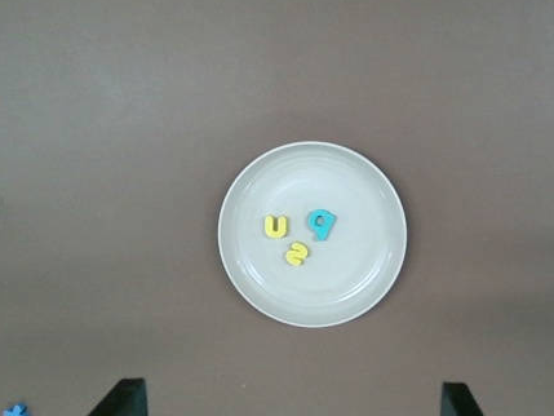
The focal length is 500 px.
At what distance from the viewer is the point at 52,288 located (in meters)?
0.605

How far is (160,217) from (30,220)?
0.502 ft

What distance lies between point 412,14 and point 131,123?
32.2cm

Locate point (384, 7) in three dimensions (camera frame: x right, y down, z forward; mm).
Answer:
(111, -207, 507)

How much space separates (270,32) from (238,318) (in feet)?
1.031

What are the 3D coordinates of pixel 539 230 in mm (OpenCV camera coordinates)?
(280, 24, 507)

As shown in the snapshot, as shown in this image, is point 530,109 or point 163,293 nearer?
point 530,109

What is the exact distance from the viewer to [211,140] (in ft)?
1.815

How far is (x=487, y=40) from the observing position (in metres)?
0.493

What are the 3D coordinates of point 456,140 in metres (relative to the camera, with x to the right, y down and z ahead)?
(0.189, -0.072, 0.510)

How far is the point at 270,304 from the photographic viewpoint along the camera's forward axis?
21.71 inches

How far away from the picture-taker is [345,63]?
0.520 meters

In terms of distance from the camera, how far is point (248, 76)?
0.538 meters

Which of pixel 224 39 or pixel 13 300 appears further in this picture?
pixel 13 300

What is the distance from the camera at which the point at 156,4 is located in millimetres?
544

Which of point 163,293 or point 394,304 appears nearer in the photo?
point 394,304

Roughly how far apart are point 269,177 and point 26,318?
1.102 feet

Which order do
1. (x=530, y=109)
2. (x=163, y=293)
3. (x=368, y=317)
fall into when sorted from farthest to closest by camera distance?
(x=163, y=293) > (x=368, y=317) > (x=530, y=109)

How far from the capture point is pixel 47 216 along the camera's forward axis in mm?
595

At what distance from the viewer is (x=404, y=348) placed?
54.6 cm

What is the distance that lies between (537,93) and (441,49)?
11.1 centimetres

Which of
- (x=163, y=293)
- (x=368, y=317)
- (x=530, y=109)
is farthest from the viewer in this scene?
(x=163, y=293)

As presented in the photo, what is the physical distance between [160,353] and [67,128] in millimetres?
274
